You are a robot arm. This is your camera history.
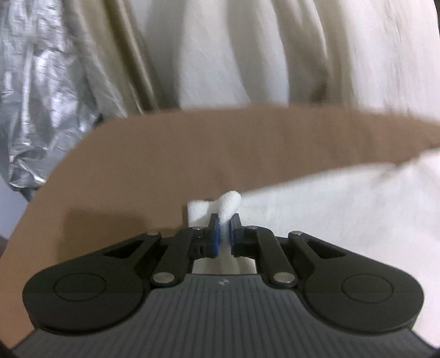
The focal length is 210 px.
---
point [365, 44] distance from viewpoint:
27.7 cm
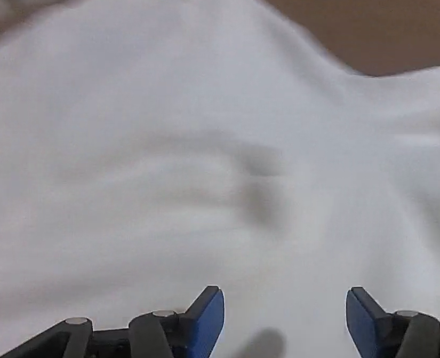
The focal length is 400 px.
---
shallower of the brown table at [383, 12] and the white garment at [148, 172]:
The white garment
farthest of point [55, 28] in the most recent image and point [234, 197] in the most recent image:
Point [55, 28] in the most recent image
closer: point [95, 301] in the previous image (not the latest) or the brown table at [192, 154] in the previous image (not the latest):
Point [95, 301] in the previous image (not the latest)
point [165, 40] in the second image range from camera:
38.4 cm
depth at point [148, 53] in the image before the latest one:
71.0 cm
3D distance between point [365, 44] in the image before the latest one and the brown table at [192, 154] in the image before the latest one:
42.7 cm
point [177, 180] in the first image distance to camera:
21.8 cm
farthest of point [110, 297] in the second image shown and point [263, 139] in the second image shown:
Point [263, 139] in the second image shown
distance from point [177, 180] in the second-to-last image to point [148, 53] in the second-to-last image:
77.4 cm
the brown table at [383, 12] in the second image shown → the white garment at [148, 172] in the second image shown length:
33.6 cm
